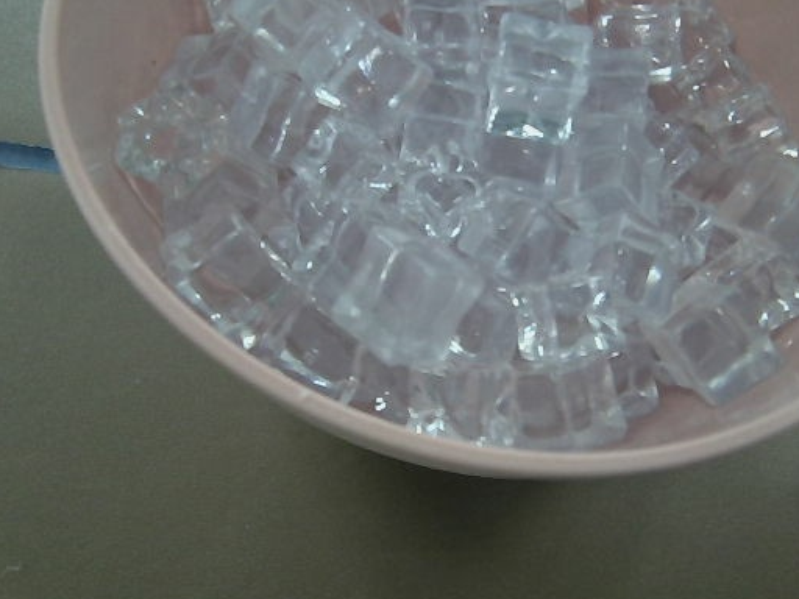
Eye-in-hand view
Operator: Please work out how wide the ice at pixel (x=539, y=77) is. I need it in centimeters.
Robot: Close to 2.7 centimeters.
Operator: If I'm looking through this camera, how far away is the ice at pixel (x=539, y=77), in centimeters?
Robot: Roughly 19.4 centimeters from the viewpoint.
